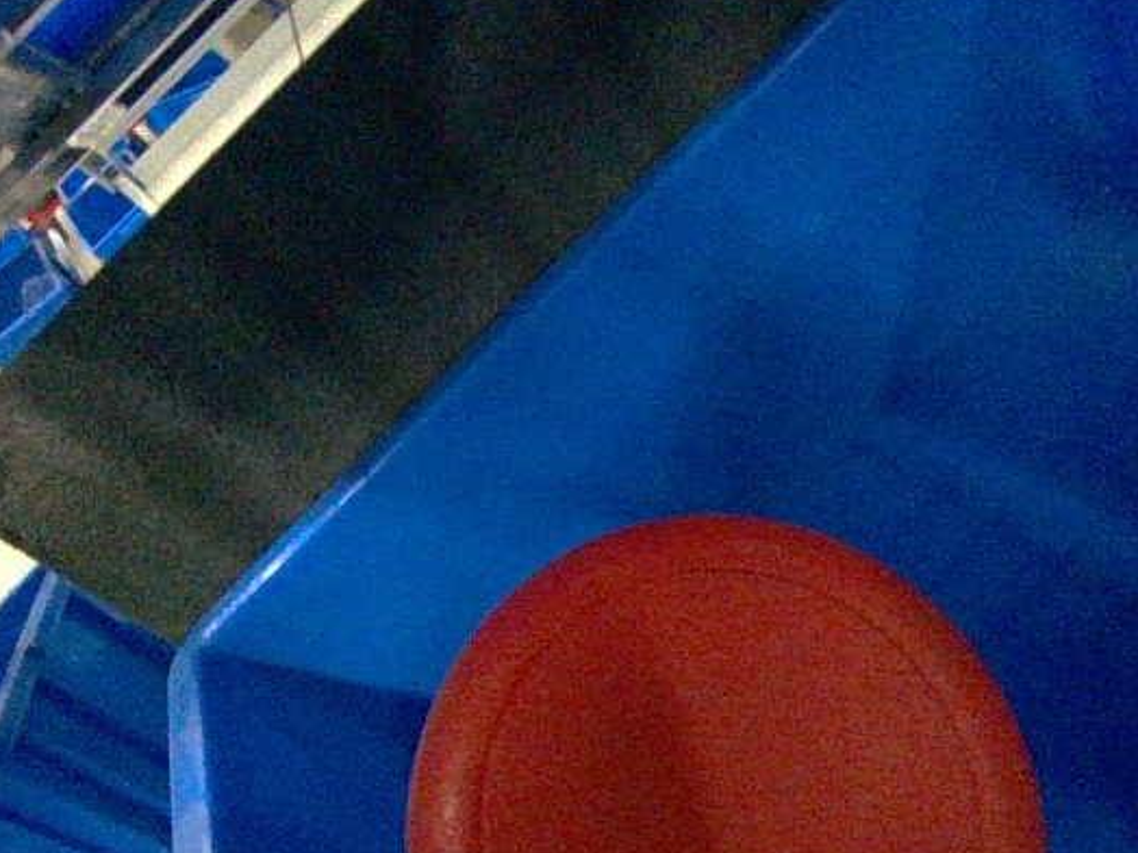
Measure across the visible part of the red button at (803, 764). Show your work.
Real span ≈ 4.3 cm
Opposite edges: (415, 764), (1030, 764)
Apparent span = 1030 - 415 = 615 px
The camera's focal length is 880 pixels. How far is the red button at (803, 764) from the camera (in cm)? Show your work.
Depth = focal length · real span / apparent span = 880 · 4.3 / 615 = 6.2 cm
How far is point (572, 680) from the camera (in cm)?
6.4
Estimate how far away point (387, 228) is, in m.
0.324
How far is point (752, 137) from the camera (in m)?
0.312
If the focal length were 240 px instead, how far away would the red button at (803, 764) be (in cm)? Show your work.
Depth = focal length · real span / apparent span = 240 · 4.3 / 615 = 1.7 cm
